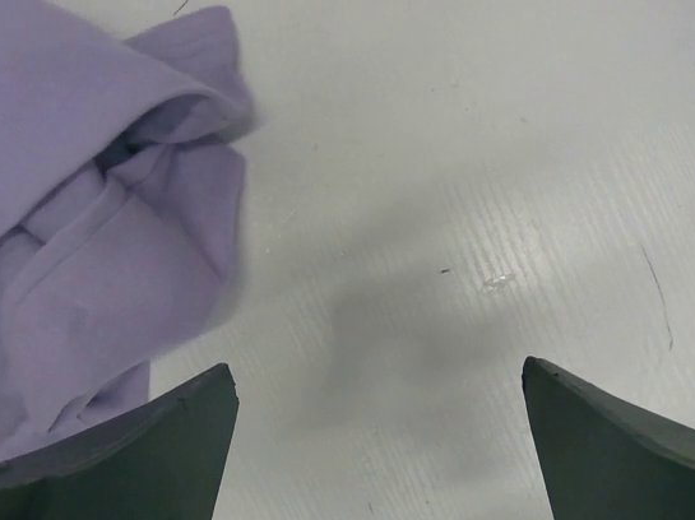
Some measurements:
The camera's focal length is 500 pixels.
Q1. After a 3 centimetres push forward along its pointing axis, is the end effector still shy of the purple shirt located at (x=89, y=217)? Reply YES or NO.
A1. YES

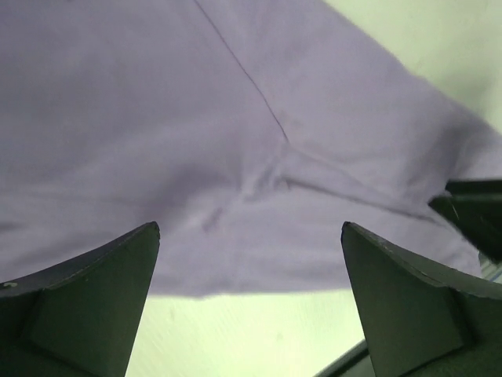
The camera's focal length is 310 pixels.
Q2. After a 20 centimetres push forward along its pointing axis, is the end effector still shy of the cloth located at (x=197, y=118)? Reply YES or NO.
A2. NO

